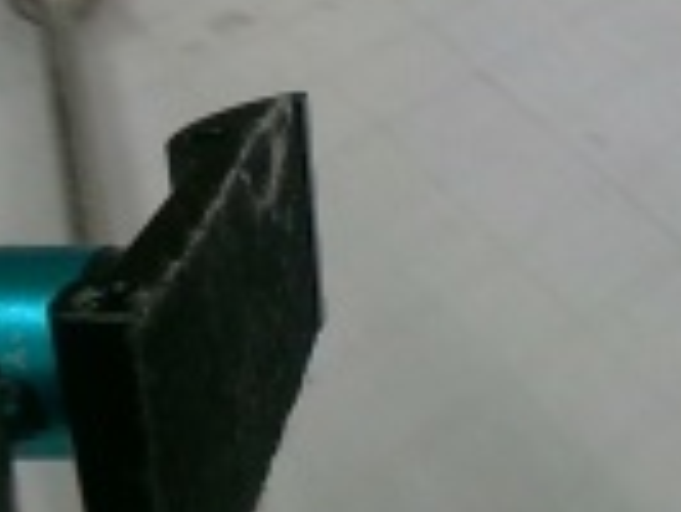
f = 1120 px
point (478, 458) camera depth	166 mm
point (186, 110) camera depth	222 mm
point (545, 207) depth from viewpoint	194 mm
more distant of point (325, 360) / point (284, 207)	Point (325, 360)
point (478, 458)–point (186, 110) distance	95 mm
